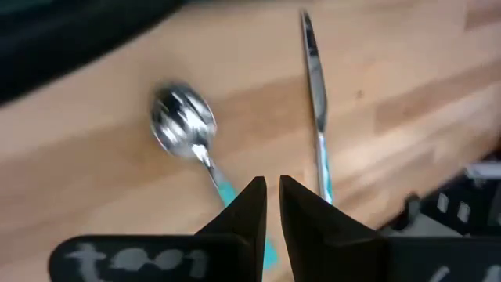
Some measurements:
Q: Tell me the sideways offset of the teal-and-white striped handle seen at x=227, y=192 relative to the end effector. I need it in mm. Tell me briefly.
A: About 31 millimetres to the left, I think.
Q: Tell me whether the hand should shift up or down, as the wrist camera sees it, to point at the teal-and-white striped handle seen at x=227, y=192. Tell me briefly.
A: In the picture, down.
